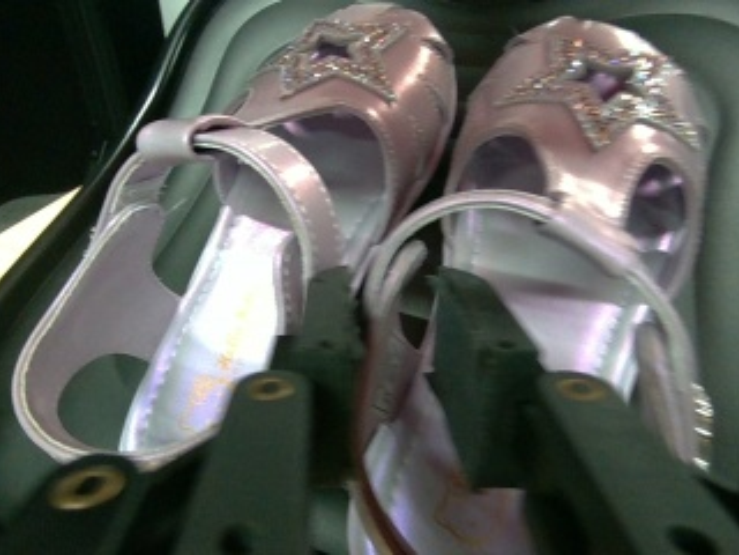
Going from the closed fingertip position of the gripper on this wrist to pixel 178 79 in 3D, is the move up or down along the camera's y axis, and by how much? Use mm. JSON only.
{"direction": "up", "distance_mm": 96}

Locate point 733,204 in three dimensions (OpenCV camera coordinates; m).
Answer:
(0.113, -0.023, 0.160)

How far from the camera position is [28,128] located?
64.84 inches

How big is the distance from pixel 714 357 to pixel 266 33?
0.215 meters

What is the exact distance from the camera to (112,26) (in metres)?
1.698

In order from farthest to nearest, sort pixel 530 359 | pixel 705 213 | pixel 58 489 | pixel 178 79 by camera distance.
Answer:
pixel 178 79
pixel 705 213
pixel 530 359
pixel 58 489

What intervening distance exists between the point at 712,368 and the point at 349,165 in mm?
115

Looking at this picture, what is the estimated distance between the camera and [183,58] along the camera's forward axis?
22.6cm

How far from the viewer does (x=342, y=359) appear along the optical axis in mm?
78

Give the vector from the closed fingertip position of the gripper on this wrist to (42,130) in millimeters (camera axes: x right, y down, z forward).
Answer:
(-1137, -515, 1571)

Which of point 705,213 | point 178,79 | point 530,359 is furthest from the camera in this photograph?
point 178,79

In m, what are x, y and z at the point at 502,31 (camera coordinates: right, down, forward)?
(0.053, -0.098, 0.201)

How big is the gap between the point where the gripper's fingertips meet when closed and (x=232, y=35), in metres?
0.185

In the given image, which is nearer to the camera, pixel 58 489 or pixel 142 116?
pixel 58 489

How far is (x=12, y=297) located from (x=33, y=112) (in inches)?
73.40

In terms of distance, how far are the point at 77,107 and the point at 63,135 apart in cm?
11.1

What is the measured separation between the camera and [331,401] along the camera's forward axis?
0.255ft

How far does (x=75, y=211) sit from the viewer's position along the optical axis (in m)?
0.187

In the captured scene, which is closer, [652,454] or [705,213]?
[652,454]

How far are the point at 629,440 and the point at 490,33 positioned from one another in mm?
183

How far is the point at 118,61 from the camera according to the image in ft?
5.785

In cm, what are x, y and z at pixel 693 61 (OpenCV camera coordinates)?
(11.8, -7.9, 18.6)

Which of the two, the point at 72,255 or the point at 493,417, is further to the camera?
the point at 72,255

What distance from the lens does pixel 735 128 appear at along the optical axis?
172 mm

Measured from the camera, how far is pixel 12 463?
0.151 metres

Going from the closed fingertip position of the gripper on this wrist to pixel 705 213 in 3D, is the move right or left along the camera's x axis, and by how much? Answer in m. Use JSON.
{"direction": "right", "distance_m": 0.101}

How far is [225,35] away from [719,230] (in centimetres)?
21.7
